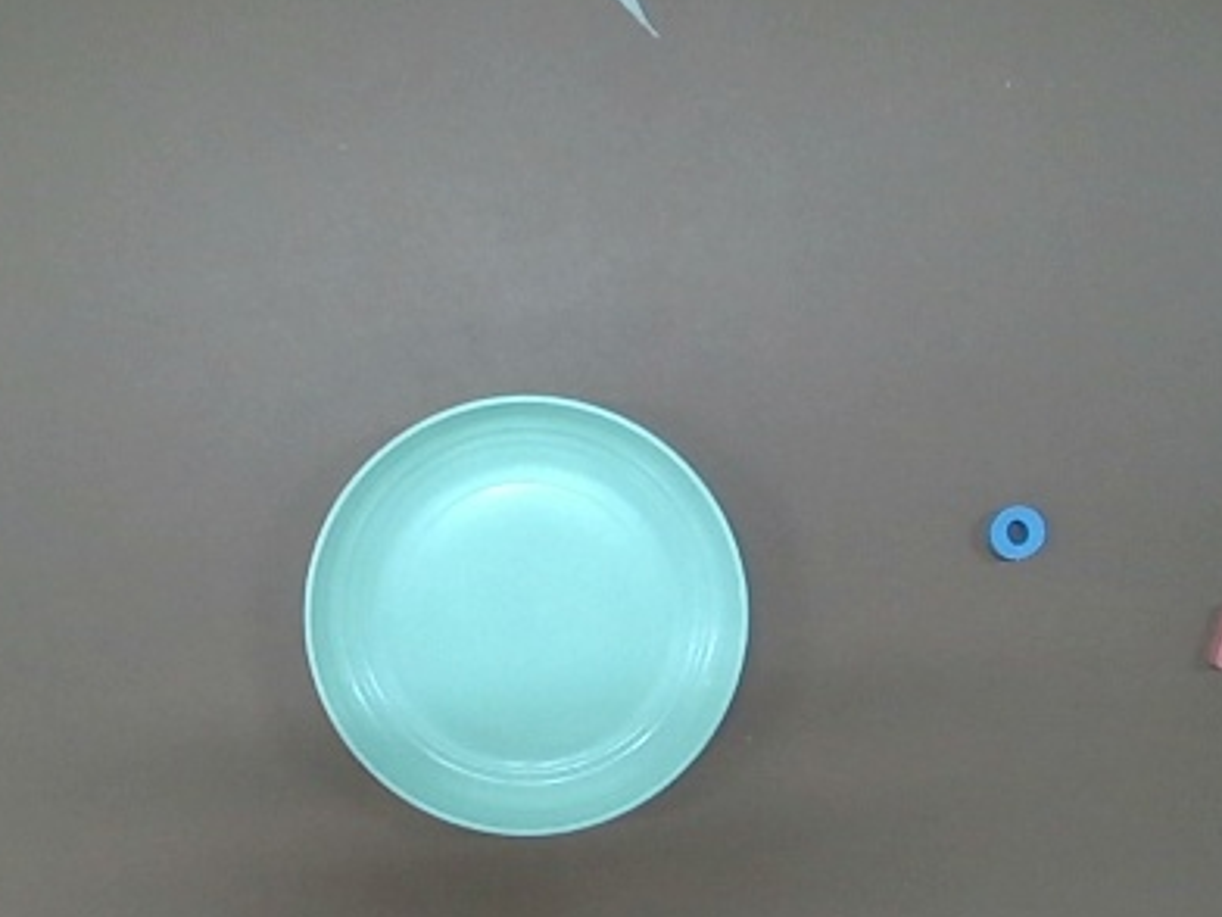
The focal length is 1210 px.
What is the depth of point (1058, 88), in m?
0.540
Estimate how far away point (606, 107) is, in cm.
54.4
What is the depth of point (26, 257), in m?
0.552
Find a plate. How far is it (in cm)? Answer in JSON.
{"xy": [525, 575], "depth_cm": 55.8}
